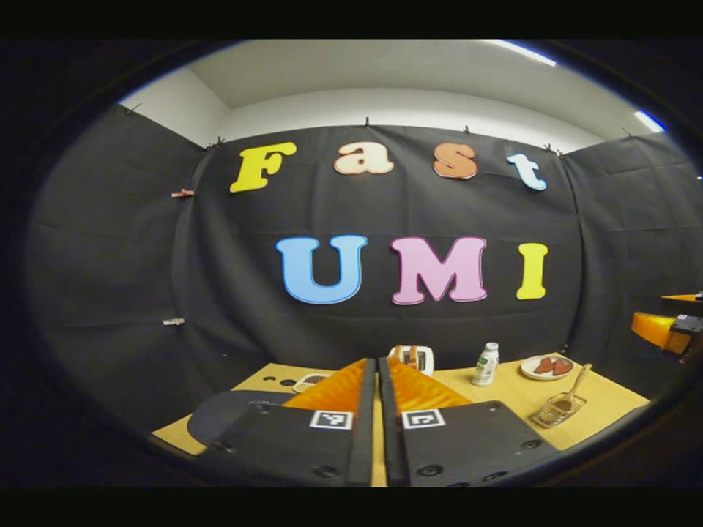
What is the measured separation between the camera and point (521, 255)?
0.773m

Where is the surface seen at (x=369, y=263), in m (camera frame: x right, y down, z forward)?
(0.065, 0.002, 0.847)

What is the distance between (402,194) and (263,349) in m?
0.908

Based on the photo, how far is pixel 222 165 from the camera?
923mm

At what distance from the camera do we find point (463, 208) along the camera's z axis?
81.9 cm

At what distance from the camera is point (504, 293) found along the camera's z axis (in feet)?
2.531

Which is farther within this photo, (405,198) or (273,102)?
(273,102)

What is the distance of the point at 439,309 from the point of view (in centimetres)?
81.3

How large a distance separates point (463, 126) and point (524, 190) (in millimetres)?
455

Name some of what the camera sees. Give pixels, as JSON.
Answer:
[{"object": "spoon", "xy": [575, 388]}]

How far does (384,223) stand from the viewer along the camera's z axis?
2.781 feet

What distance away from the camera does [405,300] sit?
82.9cm

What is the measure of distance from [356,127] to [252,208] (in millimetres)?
602

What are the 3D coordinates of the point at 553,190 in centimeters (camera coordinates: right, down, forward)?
(96.0, -41.2, 75.3)

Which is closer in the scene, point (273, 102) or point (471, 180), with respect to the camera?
point (471, 180)

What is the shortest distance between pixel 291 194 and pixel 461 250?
0.712 m

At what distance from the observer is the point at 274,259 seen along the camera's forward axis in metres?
0.878
